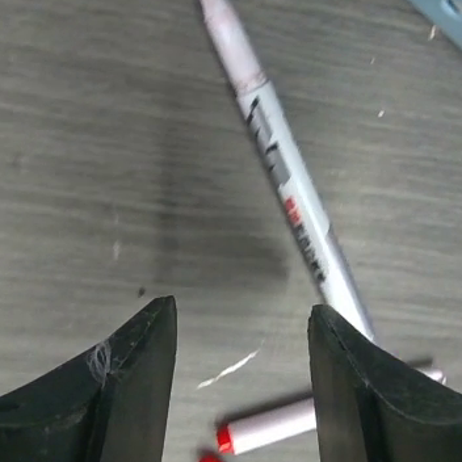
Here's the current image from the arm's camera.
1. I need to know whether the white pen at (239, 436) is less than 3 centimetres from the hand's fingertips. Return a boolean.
false
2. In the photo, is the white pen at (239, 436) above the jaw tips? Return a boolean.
false
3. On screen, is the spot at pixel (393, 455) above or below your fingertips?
below
